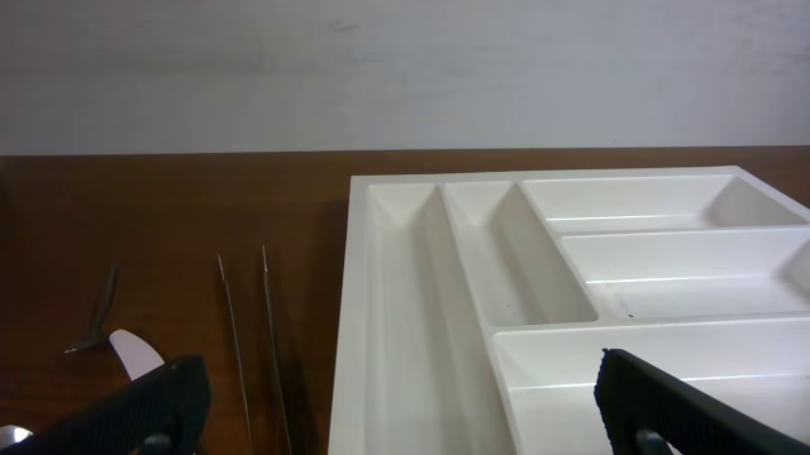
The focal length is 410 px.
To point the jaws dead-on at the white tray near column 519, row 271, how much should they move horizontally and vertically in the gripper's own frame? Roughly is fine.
10 centimeters right, 13 centimeters down

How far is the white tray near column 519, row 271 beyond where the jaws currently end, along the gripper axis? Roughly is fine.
Approx. 25 centimeters

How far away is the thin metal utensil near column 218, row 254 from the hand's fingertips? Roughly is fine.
Approx. 36 centimeters

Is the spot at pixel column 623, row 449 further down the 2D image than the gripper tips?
Yes

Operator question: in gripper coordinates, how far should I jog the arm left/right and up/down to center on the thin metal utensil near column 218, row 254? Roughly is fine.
18 centimeters left, 13 centimeters down

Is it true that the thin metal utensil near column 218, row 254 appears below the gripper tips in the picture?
No

